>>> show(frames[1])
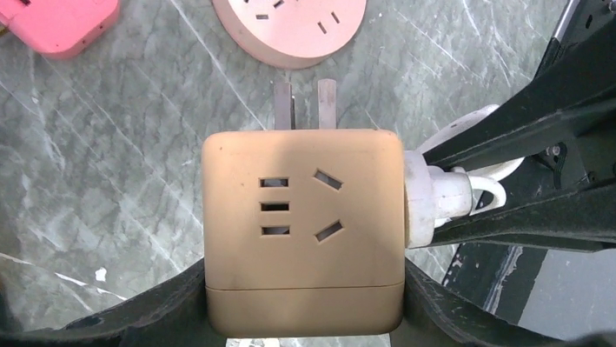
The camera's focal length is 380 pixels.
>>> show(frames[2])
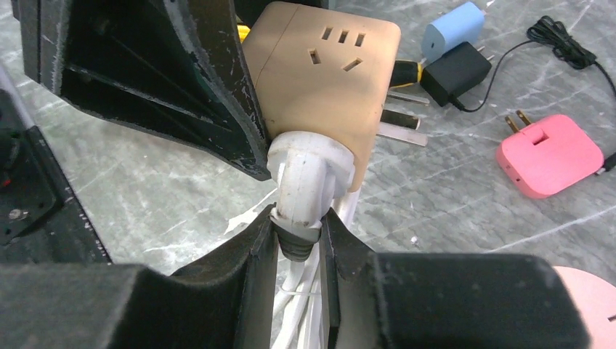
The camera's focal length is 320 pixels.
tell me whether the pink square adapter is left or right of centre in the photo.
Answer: right
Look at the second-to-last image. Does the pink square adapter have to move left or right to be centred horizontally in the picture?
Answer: right
